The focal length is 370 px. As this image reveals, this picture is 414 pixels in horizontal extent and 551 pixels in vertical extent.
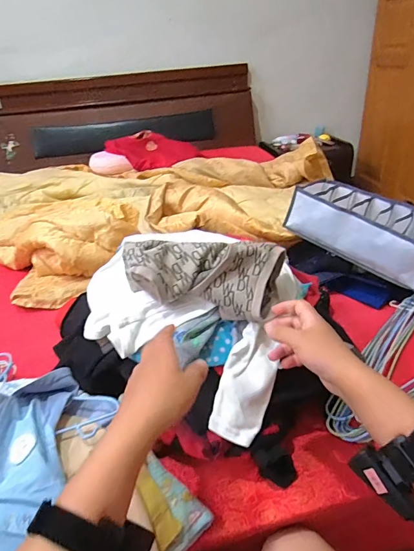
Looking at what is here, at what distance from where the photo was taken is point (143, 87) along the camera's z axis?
2.253 metres

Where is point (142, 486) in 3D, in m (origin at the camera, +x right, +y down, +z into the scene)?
(-0.083, 0.271, 0.472)

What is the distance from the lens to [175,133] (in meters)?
2.396

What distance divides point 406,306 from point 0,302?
3.380 feet

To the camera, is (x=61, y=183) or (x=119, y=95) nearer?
(x=61, y=183)

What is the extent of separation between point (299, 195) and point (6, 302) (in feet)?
2.721

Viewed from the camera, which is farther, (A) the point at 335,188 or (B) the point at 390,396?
(A) the point at 335,188

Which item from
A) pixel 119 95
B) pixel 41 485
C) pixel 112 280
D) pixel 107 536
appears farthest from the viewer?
pixel 119 95

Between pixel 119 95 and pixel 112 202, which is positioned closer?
pixel 112 202

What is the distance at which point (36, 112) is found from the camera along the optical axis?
2.201m

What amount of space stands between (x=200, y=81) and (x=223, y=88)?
0.145 m

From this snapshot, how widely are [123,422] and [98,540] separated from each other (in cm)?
8.6

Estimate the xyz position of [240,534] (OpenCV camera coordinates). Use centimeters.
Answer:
(4.5, 34.6, 49.1)

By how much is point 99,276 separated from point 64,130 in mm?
1956

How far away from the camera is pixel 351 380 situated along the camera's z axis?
1.252 ft

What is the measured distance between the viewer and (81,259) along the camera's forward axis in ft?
3.259

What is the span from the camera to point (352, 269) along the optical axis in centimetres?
94.2

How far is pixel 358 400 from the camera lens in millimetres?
378

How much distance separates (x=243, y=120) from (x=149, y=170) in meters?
0.885

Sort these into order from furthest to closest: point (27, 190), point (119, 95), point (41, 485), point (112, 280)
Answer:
point (119, 95)
point (27, 190)
point (112, 280)
point (41, 485)

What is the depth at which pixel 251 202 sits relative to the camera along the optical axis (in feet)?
4.854

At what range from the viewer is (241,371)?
54.8 centimetres

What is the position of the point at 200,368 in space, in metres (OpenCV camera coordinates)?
(-0.007, 0.100, 0.397)
